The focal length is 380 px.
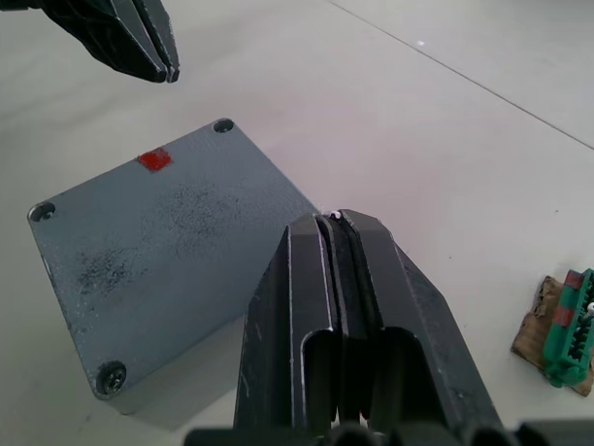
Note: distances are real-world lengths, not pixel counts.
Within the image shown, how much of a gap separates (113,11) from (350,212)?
83 mm

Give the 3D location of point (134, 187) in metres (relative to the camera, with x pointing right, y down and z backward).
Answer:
(-0.054, -0.012, -0.125)

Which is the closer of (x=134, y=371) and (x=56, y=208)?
(x=134, y=371)

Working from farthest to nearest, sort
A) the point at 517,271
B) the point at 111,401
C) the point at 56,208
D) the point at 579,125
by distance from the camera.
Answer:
the point at 579,125, the point at 517,271, the point at 56,208, the point at 111,401

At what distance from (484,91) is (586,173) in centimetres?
7.9

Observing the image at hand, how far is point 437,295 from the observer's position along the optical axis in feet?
0.217

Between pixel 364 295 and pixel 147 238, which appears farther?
pixel 147 238

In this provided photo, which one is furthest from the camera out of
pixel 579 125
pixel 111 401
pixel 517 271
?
pixel 579 125

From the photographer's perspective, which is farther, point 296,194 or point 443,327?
point 296,194

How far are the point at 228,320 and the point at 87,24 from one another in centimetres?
9.9

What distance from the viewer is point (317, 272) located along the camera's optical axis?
69mm

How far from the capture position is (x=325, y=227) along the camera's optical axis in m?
0.095

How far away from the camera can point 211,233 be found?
4.53 inches

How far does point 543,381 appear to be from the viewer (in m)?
0.138

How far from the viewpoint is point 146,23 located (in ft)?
0.348

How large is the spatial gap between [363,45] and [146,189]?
0.726 ft

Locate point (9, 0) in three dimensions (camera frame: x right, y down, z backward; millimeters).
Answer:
(-105, -81, -135)

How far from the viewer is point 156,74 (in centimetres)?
10.9

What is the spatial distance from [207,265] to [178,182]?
34 millimetres

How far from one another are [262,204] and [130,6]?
67mm

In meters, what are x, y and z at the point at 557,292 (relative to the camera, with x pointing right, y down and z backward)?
(0.108, 0.029, -0.155)

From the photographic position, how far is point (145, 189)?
0.408 ft

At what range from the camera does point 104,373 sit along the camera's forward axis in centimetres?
9.2
